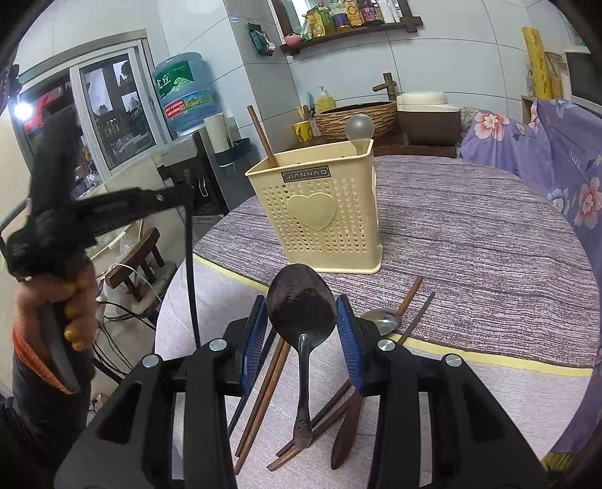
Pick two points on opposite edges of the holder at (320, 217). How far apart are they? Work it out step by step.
True size ≈ 13.3 cm
Opposite edges: (266, 215), (377, 206)
Size in pixels = sqrt((377 - 266)^2 + (215 - 206)^2) = 111 px
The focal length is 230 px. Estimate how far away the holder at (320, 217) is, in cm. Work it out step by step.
Distance = focal length * true size / size in pixels = 230 * 13.3 / 111 = 27.6 cm
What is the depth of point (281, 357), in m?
0.221
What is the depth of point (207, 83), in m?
0.849
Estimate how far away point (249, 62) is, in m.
0.812
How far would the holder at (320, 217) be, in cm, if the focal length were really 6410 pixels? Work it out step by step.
Distance = focal length * true size / size in pixels = 6410 * 13.3 / 111 = 768.0 cm
